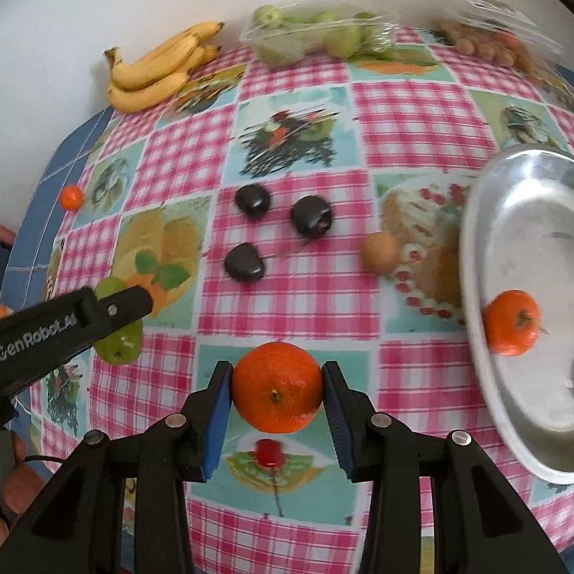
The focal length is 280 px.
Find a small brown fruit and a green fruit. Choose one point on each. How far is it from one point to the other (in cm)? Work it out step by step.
Small brown fruit: at (379, 249), depth ≈ 14.4 cm
Green fruit: at (121, 347), depth ≈ 13.6 cm
Difference in the image plane ≈ 15.3 cm
Depth difference = 14.4 - 13.6 = 0.8 cm
Total distance = sqrt(difference in the image plane^2 + depth difference^2) = sqrt(15.3^2 + 0.8^2) = 15.3 cm
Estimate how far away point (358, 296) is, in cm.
16.2
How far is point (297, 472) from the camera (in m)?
0.14
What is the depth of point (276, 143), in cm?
21.4
